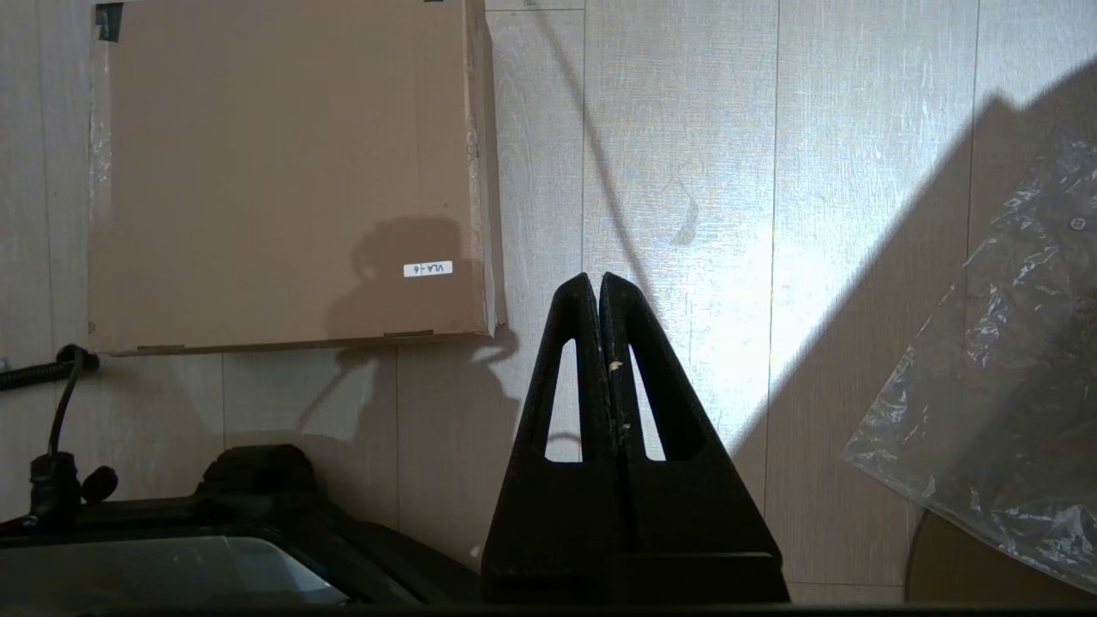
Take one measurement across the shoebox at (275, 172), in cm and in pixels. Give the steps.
True size ≈ 34.2 cm
Endpoints: (105, 178), (483, 165)
Size in the image = √((483 - 105)² + (178 - 165)²) = 378 px
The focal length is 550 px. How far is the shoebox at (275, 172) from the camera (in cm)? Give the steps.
Depth = focal length × true size / size in the image = 550 × 34.2 / 378 = 49.8 cm
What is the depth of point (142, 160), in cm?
49.6
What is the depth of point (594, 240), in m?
0.663
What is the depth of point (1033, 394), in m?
0.560
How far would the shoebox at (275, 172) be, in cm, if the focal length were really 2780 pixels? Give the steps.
Depth = focal length × true size / size in the image = 2780 × 34.2 / 378 = 251.5 cm
